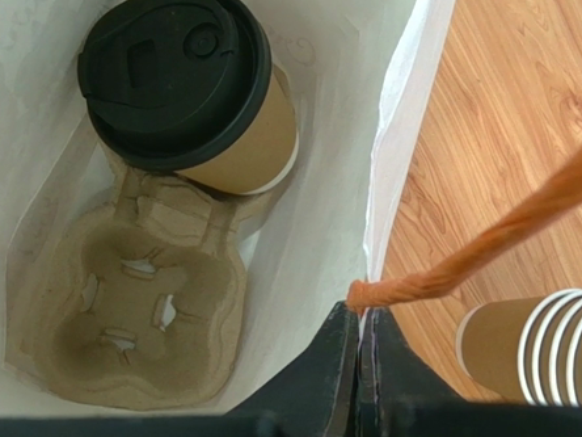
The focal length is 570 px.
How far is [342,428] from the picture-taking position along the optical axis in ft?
0.231

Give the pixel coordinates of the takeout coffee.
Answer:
(188,88)

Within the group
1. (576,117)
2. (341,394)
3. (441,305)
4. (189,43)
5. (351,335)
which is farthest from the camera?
(576,117)

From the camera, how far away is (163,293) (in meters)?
0.302

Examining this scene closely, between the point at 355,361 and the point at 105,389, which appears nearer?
the point at 355,361

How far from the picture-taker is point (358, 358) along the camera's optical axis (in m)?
0.102

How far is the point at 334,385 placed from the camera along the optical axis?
0.291 feet

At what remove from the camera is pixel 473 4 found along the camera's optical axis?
1.459 ft

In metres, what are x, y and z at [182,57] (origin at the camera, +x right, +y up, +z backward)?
(-0.038, 0.058, -0.214)

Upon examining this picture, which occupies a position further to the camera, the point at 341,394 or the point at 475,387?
the point at 475,387

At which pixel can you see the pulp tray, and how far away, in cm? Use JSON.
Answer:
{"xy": [135, 311], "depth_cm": 30.0}

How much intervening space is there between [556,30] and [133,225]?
391 millimetres

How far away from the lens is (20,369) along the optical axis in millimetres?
287

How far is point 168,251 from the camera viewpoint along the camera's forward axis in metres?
0.297

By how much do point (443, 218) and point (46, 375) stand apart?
0.923 ft

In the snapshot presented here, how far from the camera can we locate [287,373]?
0.096 meters

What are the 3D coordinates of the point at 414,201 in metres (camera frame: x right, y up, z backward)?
(0.093, 0.013, -0.415)

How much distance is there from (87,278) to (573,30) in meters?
0.438
